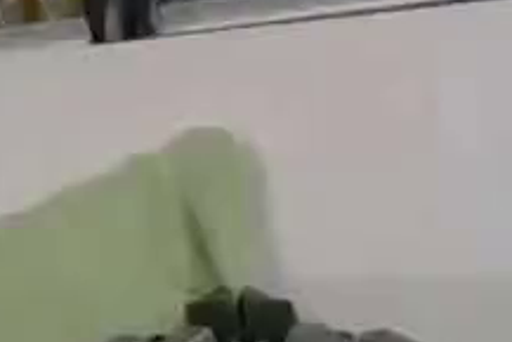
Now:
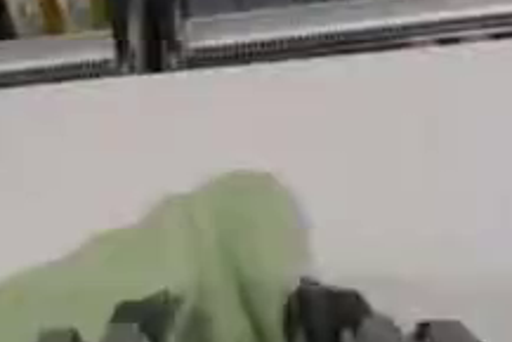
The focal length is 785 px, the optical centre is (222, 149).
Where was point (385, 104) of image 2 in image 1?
[293, 73]
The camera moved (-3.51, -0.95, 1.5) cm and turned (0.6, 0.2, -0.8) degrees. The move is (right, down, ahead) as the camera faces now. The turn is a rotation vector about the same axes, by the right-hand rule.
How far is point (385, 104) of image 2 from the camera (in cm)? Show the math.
Same point in image 1: (293, 73)
Lens distortion: small
Corrected for the turn = (293, 73) rotated by (-0.6, -0.2, 0.8) degrees = (291, 82)
Parallax in x = 291 - 385 = -94 px
Pixels from centre = 291 - 222 = 69 px
Depth = (focal length · move right - pixels from centre · move ahead) / parallax = (785 · (-3.51) - 69 · 1.5) / (-94) = (-2755.35 - 103.5) / (-94) = -2858.85 / (-94) = 30.4 cm
